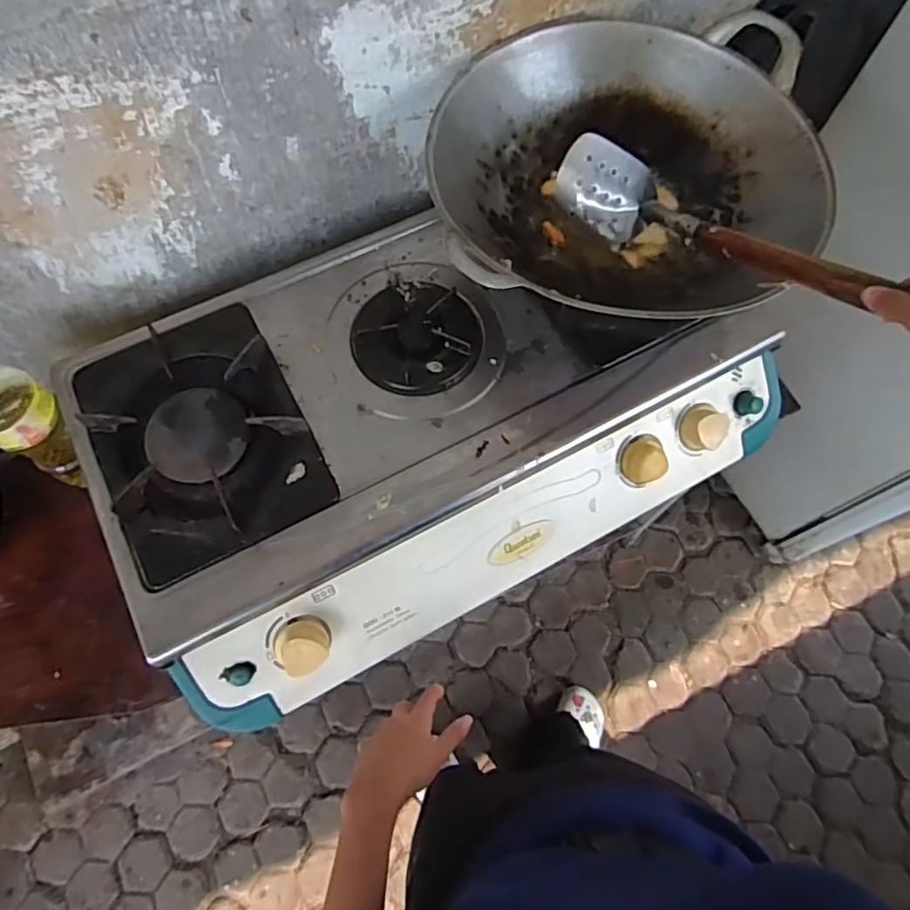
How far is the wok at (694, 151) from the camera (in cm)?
60.7
